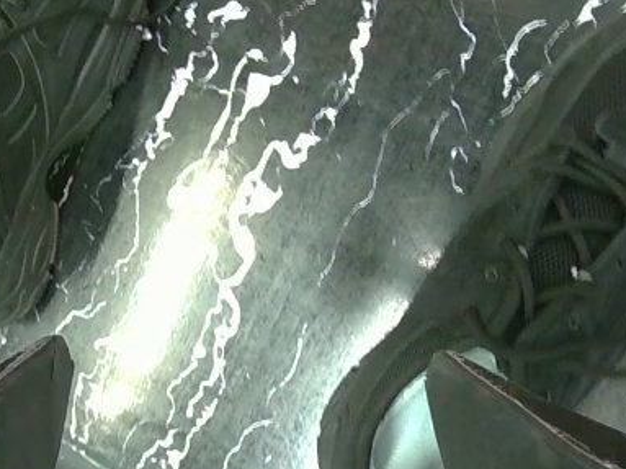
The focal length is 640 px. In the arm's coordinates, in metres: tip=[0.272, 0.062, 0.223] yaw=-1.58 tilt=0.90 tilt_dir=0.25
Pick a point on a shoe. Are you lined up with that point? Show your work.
Shoe: pixel (605, 188)
Spot straight below the gripper: (363, 312)
Error right in the image ≈ 0.103 m
Error up in the image ≈ 0.052 m
Image right, in the arm's axes = (cos(yaw), sin(yaw)) = (cos(-1.58), sin(-1.58)) = (-0.009, -1.000)
Image up, in the arm's axes = (-sin(yaw), cos(yaw)) = (1.000, -0.009)
Move = error right * image right + error up * image up = 0.103 * (-0.009, -1.000) + 0.052 * (1.000, -0.009) = (0.051, -0.103) m
New position = tip + move = (0.272, 0.062) + (0.051, -0.103) = (0.323, -0.041) m
Distance to move = sqrt(0.051^2 + (-0.103)^2) = 0.115 m
Lined up (within 0.02 m)? 0.115 >= 0.02, so no
